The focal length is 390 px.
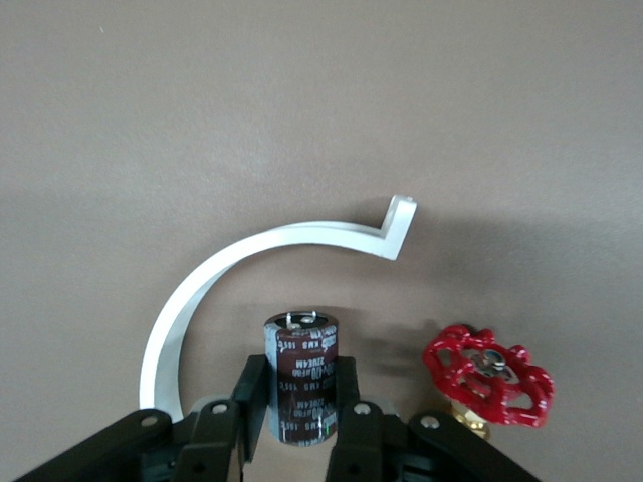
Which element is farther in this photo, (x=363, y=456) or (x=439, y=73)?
(x=439, y=73)

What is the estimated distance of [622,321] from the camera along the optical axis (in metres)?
0.18

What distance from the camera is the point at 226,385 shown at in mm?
197

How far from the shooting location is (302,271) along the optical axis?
0.623ft

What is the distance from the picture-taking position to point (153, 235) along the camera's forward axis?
7.60 inches

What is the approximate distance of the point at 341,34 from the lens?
0.593 feet

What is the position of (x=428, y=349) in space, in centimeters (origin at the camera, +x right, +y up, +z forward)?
(4.4, -4.4, 16.4)

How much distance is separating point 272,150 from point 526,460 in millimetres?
197

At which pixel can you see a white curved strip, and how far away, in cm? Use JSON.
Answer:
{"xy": [242, 250], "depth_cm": 16.6}

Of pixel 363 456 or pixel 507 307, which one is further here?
pixel 507 307

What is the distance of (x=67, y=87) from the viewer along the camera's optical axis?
0.19 metres

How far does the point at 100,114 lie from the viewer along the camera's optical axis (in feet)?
0.62

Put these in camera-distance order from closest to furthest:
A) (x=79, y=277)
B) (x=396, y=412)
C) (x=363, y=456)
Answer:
(x=363, y=456) < (x=396, y=412) < (x=79, y=277)

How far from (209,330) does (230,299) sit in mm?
20

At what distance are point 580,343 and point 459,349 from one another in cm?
7.3

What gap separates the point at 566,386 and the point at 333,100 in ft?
0.58

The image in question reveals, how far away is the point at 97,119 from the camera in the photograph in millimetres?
191

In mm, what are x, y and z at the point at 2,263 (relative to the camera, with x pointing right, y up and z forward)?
(-166, -9, 199)
